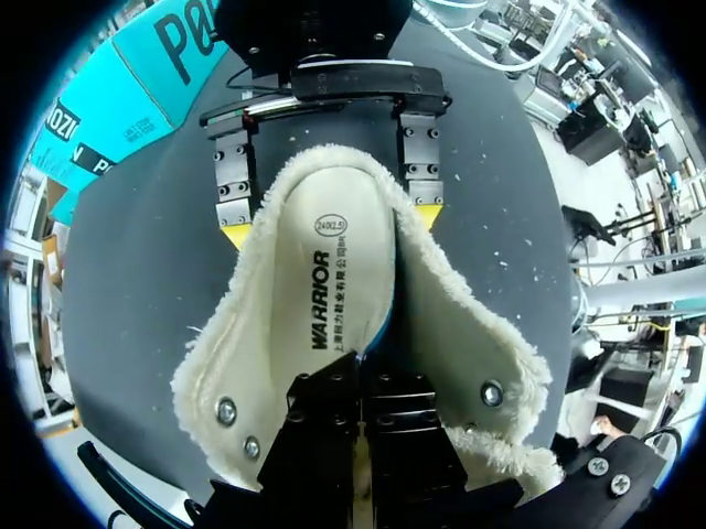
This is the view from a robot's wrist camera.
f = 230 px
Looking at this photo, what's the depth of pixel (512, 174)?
166mm.
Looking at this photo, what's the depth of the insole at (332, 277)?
98mm.
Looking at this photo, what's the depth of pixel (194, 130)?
157mm.
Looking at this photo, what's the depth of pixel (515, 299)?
149mm.
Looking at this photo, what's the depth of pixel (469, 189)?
159mm.
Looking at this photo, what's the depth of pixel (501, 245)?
154mm.
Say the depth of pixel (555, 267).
156mm.
